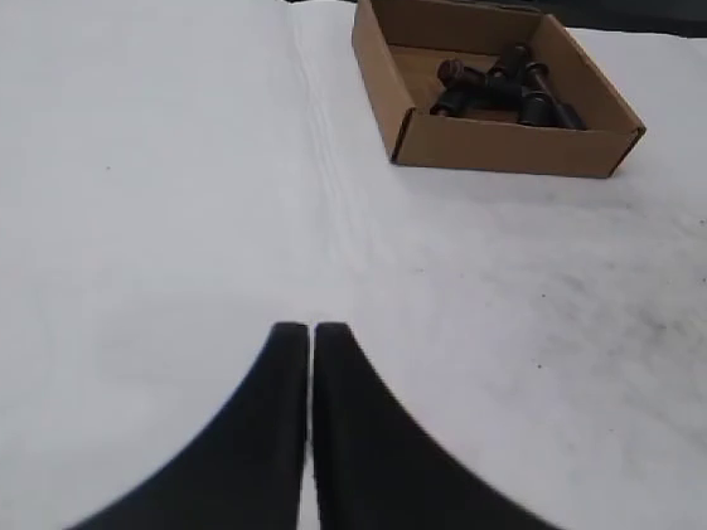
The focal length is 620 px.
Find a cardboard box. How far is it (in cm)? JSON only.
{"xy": [402, 35], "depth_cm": 47.3}
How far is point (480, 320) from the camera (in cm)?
29.2
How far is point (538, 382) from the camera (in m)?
0.272
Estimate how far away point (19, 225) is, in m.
0.285
